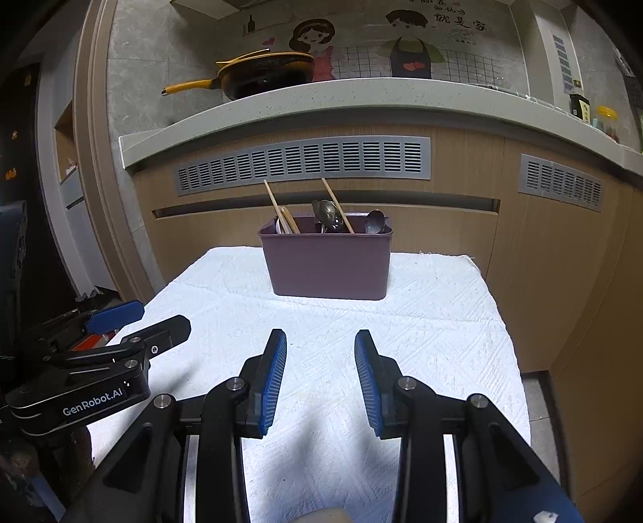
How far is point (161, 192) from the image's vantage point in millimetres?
559

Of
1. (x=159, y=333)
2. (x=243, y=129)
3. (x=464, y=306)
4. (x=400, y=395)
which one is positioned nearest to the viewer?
(x=400, y=395)

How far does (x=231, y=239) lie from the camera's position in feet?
1.880

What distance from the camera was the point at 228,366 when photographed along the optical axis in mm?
260

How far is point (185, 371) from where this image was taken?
0.251m

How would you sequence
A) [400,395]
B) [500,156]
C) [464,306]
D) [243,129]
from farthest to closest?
[243,129] > [500,156] > [464,306] > [400,395]

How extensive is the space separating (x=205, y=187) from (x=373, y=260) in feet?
1.420

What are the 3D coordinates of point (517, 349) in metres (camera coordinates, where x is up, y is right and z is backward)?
(-0.244, 0.565, -0.513)

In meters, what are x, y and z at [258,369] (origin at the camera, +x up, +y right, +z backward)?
(-0.041, -0.024, -0.087)

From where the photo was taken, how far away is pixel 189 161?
49.8 centimetres

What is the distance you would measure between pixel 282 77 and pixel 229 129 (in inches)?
10.36

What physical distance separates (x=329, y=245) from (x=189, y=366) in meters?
0.241

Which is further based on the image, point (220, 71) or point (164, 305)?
point (220, 71)

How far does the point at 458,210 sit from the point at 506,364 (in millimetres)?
302

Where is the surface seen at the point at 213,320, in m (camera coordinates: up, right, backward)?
(-0.087, -0.160, -0.336)

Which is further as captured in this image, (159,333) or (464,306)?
(464,306)

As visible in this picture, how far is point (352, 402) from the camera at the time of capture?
211 millimetres

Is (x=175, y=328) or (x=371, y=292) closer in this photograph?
(x=175, y=328)

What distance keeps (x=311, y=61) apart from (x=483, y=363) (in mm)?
796

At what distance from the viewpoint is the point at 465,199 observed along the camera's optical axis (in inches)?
15.98

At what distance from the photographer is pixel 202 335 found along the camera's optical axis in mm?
308

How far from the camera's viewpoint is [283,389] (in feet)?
0.759

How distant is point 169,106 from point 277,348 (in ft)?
3.120
